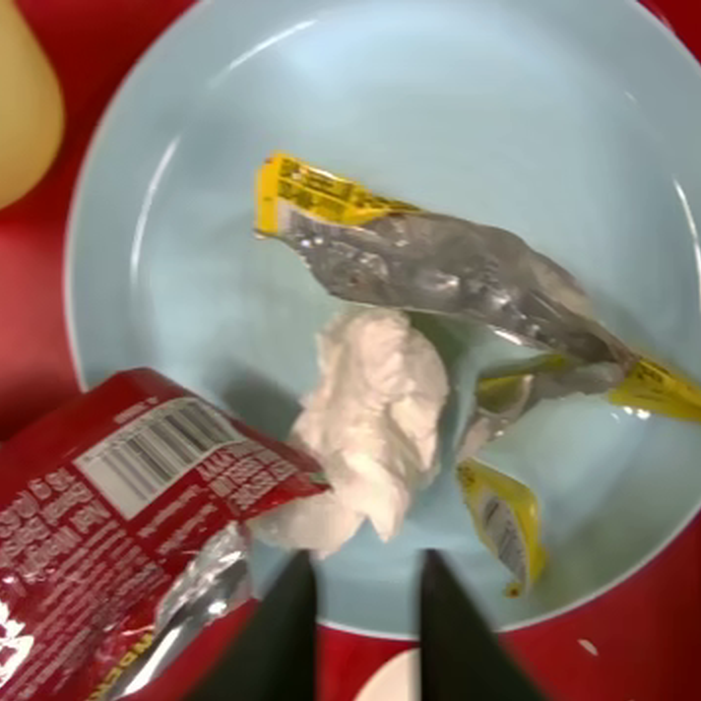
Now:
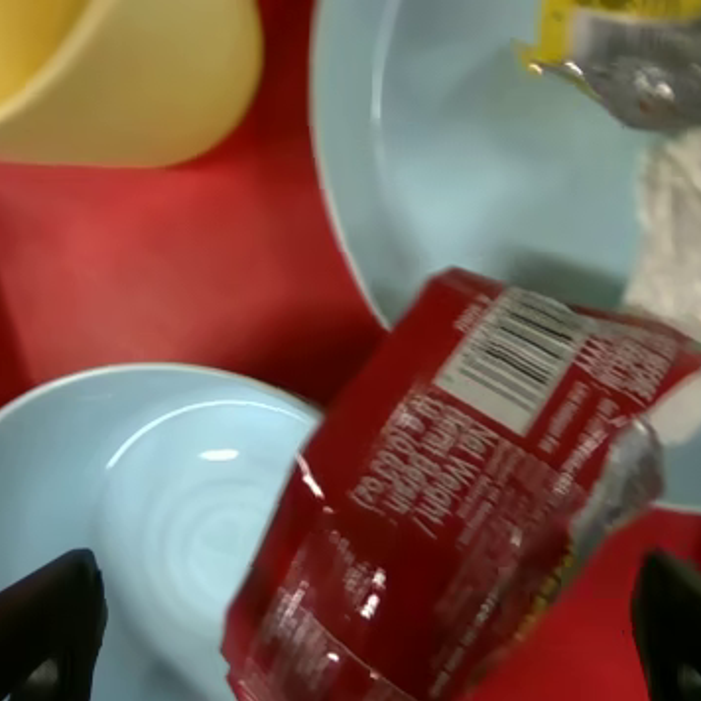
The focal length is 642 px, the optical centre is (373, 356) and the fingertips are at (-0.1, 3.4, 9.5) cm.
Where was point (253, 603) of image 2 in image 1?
out of view
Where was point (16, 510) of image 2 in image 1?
out of view
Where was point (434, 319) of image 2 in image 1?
[99, 408]
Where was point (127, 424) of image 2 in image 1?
out of view
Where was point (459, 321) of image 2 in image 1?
[120, 415]
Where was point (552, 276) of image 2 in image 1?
[262, 396]
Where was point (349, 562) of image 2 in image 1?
out of view
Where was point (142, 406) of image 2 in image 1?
out of view
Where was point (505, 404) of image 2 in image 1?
[125, 490]
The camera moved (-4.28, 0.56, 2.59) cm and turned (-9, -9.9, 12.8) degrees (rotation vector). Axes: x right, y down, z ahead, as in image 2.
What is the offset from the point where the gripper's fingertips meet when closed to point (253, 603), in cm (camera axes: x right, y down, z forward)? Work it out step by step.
In image 1: out of view, so can't triangulate
Depth by eye ≈ 11.5 cm
Right of the camera = (x - centre x) × depth / focal length = (253 - 373) × 11.5 / 642 = -2.1 cm
Down from the camera = (y - centre y) × depth / focal length = (603 - 356) × 11.5 / 642 = 4.4 cm
Offset = (right, down, depth) - fingertips = (-2.1, 4.4, 11.5) - (-0.1, 3.4, 9.5) = (-2.0, 1.0, 2.0) cm
Is that point where the fingertips would close? no
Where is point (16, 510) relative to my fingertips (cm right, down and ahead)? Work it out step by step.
In image 1: out of view, so can't triangulate
Depth by eye ≈ 14.8 cm
Right of the camera = (x - centre x) × depth / focal length = (16 - 373) × 14.8 / 642 = -8.2 cm
Down from the camera = (y - centre y) × depth / focal length = (510 - 356) × 14.8 / 642 = 3.6 cm
Offset = (right, down, depth) - fingertips = (-8.2, 3.6, 14.8) - (-0.1, 3.4, 9.5) = (-8.1, 0.2, 5.3) cm
Is that point where the fingertips would close? no
